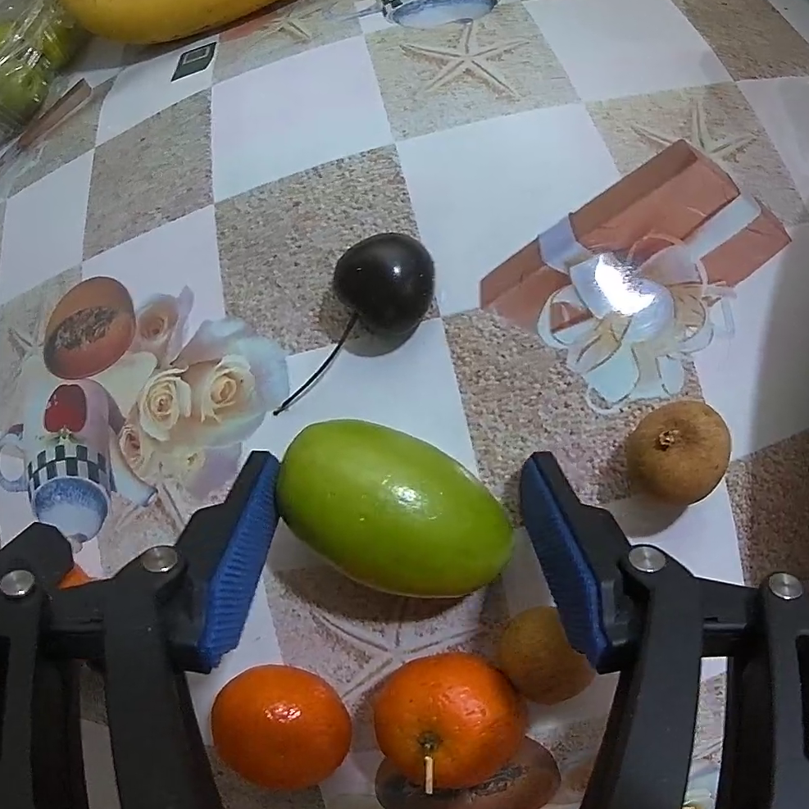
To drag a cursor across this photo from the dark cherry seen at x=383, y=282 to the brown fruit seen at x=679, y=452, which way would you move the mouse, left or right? Right.
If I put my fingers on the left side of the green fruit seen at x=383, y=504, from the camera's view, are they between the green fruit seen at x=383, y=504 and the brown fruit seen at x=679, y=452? No.
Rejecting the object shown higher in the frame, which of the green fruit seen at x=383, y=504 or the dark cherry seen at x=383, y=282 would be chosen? The green fruit.
